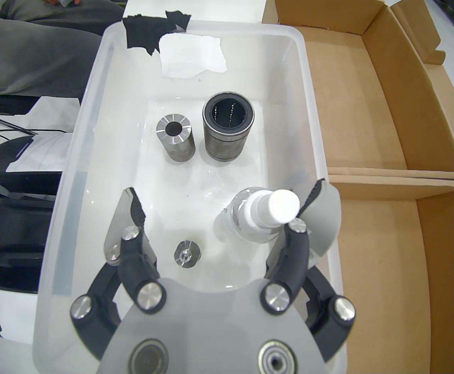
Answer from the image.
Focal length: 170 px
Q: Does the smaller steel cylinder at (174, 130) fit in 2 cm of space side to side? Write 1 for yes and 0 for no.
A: 0
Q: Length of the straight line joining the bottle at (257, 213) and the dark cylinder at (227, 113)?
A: 13.6 cm
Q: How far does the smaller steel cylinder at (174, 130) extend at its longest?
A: 5.7 cm
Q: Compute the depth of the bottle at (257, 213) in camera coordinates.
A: 8.9 cm
